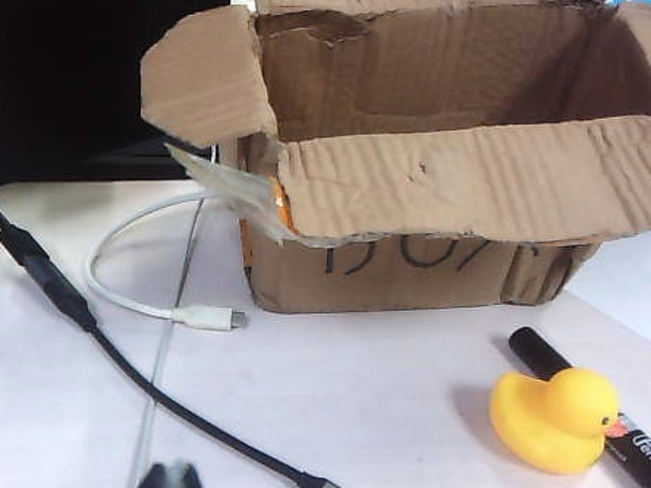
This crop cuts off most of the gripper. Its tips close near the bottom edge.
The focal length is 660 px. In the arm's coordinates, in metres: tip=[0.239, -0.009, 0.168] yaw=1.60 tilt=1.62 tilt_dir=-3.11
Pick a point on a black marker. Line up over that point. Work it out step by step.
Black marker: pixel (650, 466)
Spot straight below the gripper: below the picture
Error right in the picture ≈ 0.186 m
Error up in the picture ≈ 0.137 m
Picture right, in the arm's axes = (cos(yaw), sin(yaw)) = (cos(1.60), sin(1.60)) = (-0.029, 1.000)
Picture up, in the arm's axes = (-sin(yaw), cos(yaw)) = (-1.000, -0.029)
Move = error right × picture right + error up × picture up = 0.186 × (-0.029, 1.000) + 0.137 × (-1.000, -0.029) = (-0.142, 0.182) m
Goal = tip + move = (0.239, -0.009) + (-0.142, 0.182) = (0.097, 0.173) m
Distance to move = √((-0.142)² + 0.182²) = 0.231 m
Lined up to begin with (within 0.02 m)? 0.231 ≥ 0.02, so no
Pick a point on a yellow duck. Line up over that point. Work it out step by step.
Yellow duck: pixel (553, 422)
Spot straight below the gripper: below the picture
Error right in the picture ≈ 0.145 m
Error up in the picture ≈ 0.145 m
Picture right, in the arm's axes = (cos(yaw), sin(yaw)) = (cos(1.60), sin(1.60)) = (-0.029, 1.000)
Picture up, in the arm's axes = (-sin(yaw), cos(yaw)) = (-1.000, -0.029)
Move = error right × picture right + error up × picture up = 0.145 × (-0.029, 1.000) + 0.145 × (-1.000, -0.029) = (-0.149, 0.141) m
Goal = tip + move = (0.239, -0.009) + (-0.149, 0.141) = (0.090, 0.132) m
Distance to move = √((-0.149)² + 0.141²) = 0.205 m
Lined up to begin with (within 0.02 m)? 0.205 ≥ 0.02, so no
